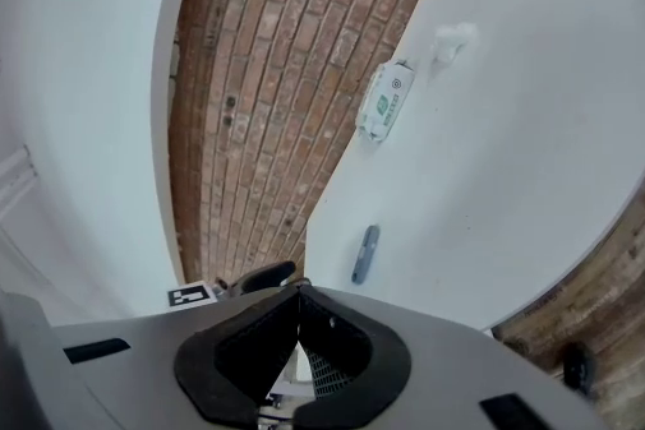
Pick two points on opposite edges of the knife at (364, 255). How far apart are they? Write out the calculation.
True size ≈ 10.6 cm
Edge pixels: (356, 283), (375, 224)
Size in the image = √((375 − 356)² + (283 − 224)²) = 62 px
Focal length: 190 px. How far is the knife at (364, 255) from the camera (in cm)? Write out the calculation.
Distance = focal length × true size ÷ size in the image = 190 × 10.6 ÷ 62 = 32.5 cm
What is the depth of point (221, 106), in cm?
61.6
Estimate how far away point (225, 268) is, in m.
1.228
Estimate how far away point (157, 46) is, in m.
0.401
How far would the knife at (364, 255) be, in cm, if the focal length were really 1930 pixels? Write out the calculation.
Distance = focal length × true size ÷ size in the image = 1930 × 10.6 ÷ 62 = 330.0 cm
